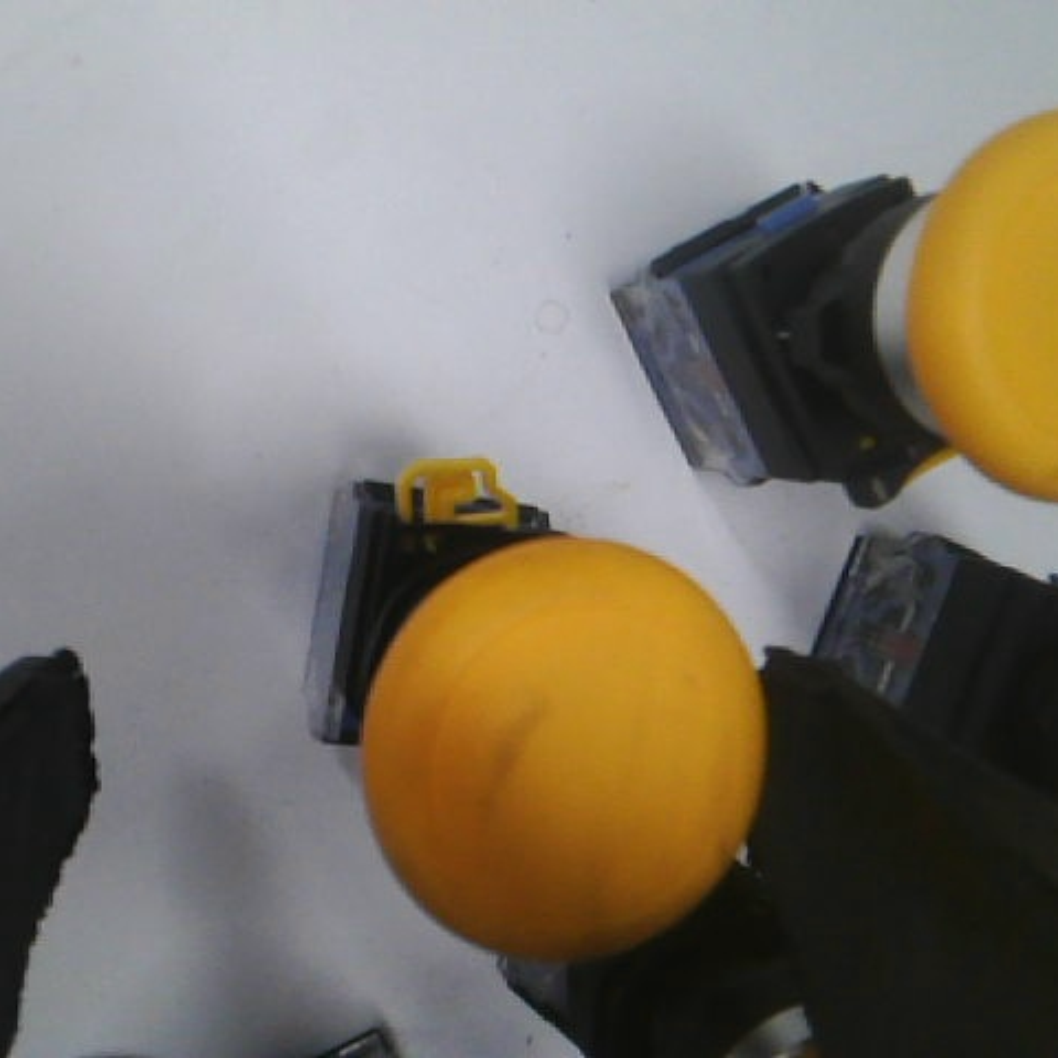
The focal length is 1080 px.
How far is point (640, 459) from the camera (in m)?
0.177
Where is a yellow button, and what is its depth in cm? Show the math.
Position in the image: (567, 715)
Endpoints: (564, 538), (564, 959)
Size in the image = 959 - 538 = 421 px
Actual size ≈ 3.8 cm
Distance = focal length * actual size / size in the image = 1080 * 3.8 / 421 = 9.7 cm
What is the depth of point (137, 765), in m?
0.162
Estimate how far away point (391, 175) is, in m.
0.165
